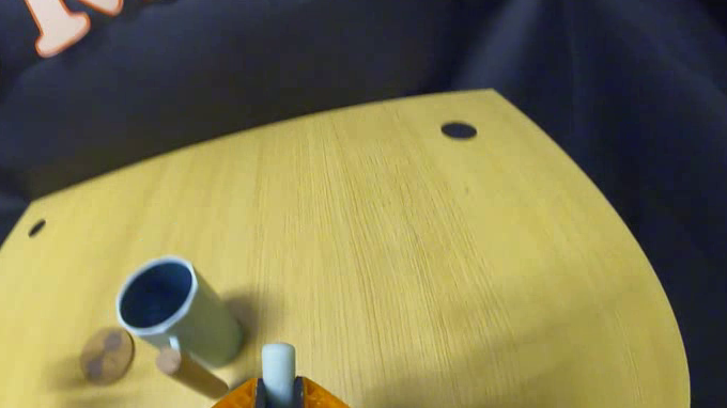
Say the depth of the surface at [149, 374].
245 millimeters
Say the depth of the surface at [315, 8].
484 millimeters
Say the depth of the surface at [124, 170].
601 millimeters
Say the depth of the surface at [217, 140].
616 millimeters
